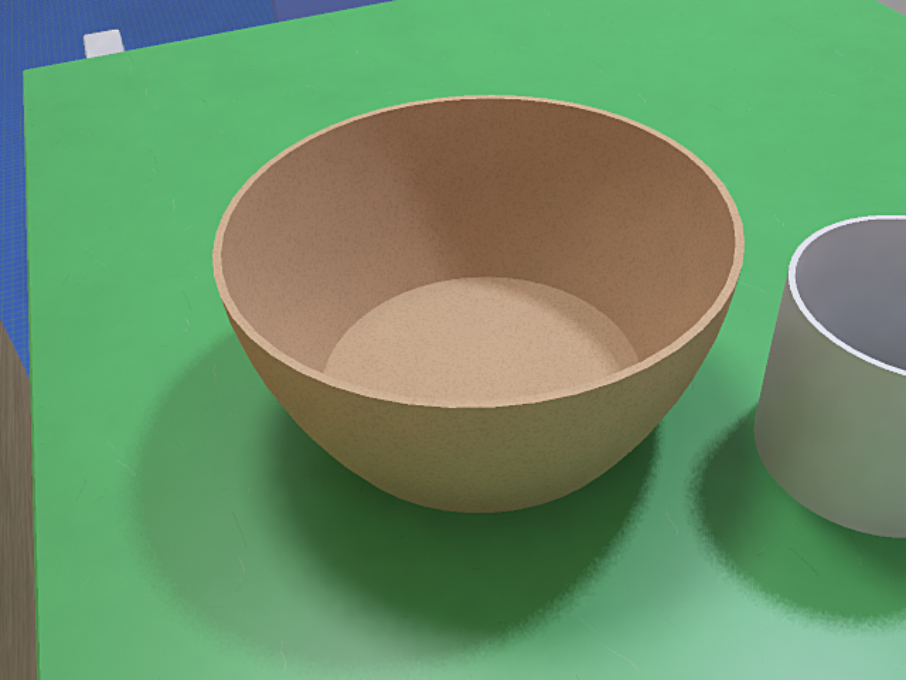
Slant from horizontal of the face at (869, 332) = 89°
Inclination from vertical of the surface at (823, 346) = 0°
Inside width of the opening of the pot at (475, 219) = 9.3 inches
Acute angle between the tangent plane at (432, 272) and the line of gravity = 27°
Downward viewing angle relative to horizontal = 42°
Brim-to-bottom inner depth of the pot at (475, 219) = 4.1 inches
